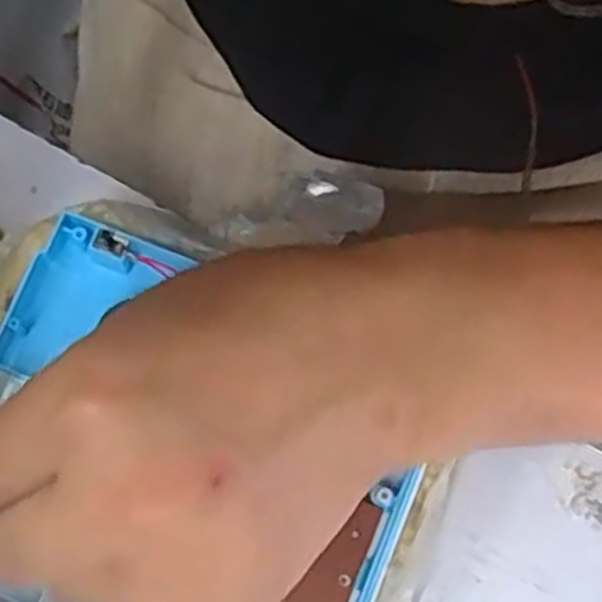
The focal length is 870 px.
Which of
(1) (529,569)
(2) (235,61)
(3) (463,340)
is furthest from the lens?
(2) (235,61)

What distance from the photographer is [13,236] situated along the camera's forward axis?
31.4 centimetres

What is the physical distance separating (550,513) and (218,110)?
22.4 cm

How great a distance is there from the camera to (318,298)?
208 millimetres

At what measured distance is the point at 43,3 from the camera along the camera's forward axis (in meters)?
0.688

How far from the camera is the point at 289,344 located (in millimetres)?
201

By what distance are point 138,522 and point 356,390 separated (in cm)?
5.9

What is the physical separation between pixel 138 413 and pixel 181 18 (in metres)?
0.275

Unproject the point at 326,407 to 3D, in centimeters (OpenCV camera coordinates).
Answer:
(0.5, 2.5, 19.9)

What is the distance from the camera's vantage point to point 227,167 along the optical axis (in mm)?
403

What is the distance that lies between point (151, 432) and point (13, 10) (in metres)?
0.599

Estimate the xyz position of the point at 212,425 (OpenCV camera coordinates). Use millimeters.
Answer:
(-20, 27, 187)

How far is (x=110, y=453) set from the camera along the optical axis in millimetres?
177

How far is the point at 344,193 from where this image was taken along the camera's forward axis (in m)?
0.283

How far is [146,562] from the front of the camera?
0.187 meters

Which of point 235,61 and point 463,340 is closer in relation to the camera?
point 463,340

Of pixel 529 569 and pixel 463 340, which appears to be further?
pixel 529 569

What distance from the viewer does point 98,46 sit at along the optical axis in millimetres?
462

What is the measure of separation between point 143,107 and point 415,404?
0.883 feet

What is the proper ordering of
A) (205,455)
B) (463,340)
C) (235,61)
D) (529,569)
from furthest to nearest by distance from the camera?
(235,61), (529,569), (463,340), (205,455)

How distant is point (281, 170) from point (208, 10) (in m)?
0.075

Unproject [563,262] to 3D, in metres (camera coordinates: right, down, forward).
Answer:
(0.061, -0.008, 0.217)

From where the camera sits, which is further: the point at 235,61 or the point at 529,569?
the point at 235,61
